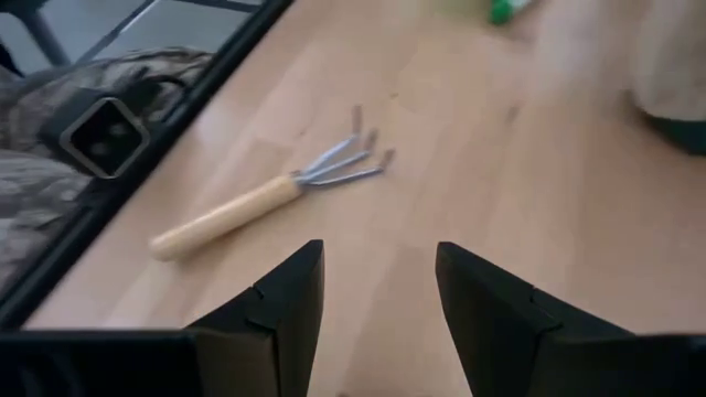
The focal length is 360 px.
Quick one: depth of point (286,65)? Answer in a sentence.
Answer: In camera coordinates, point (286,65) has a depth of 309 millimetres.
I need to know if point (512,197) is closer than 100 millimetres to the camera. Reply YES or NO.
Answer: NO.
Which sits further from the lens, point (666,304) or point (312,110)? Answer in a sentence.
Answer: Depth comparison of point (312,110) and point (666,304): the farther is point (312,110).
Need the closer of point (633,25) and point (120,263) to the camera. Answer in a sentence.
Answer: In the comparison between point (633,25) and point (120,263), the closer to the camera is point (120,263).
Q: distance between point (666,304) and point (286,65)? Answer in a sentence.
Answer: The direct distance between point (666,304) and point (286,65) works out to 303 millimetres.
